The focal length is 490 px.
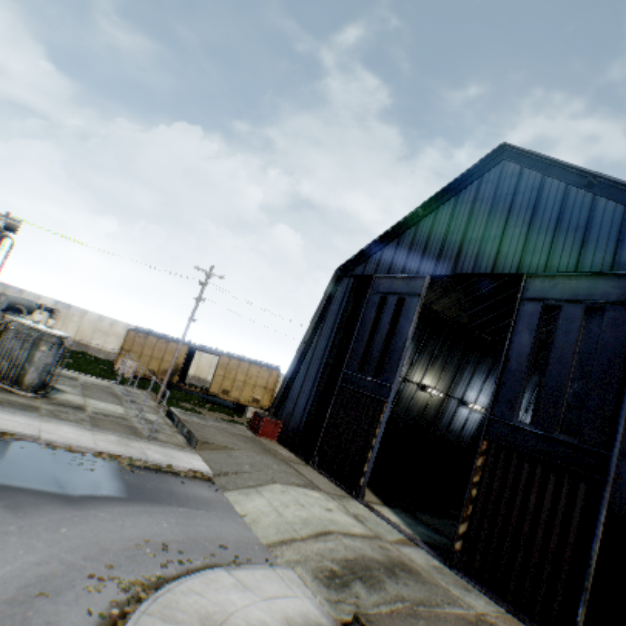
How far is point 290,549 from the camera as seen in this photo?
15338 millimetres

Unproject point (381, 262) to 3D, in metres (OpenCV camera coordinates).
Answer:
(3.97, -2.91, 27.36)

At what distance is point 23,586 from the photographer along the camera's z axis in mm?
9855

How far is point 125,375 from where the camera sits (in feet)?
133

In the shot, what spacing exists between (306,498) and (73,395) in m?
14.1

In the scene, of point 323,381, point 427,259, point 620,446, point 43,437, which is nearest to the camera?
point 620,446

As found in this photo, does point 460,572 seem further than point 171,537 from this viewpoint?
Yes

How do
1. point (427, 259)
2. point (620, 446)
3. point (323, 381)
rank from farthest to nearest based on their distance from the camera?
1. point (323, 381)
2. point (427, 259)
3. point (620, 446)

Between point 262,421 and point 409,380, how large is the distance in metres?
11.6

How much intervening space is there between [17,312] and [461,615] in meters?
22.2

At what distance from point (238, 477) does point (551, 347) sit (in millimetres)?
13128

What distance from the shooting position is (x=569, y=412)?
1503 centimetres

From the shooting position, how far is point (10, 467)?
1512cm

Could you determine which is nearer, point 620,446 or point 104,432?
point 620,446

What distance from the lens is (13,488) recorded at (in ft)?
45.5

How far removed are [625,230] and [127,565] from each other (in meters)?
16.9

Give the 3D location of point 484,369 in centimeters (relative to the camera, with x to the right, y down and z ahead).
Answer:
(1350, 423, 3785)

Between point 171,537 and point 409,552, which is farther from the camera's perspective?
point 409,552

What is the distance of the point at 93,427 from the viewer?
21592mm

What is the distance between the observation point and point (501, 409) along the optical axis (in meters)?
17.1

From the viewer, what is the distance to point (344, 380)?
26.2m

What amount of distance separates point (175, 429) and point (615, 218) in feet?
73.2

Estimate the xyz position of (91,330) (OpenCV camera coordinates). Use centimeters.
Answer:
(-1921, 130, 4543)
